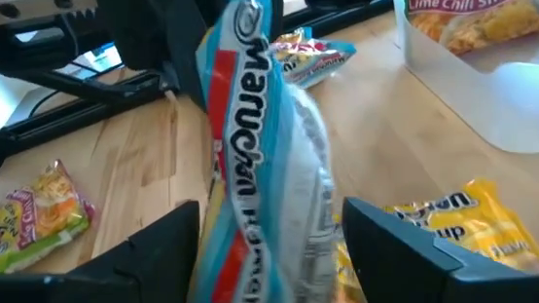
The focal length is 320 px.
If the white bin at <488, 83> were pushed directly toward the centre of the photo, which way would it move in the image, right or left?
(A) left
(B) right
A
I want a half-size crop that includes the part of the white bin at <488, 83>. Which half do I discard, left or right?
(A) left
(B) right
A
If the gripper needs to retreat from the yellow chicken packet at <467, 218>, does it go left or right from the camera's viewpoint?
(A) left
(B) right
A
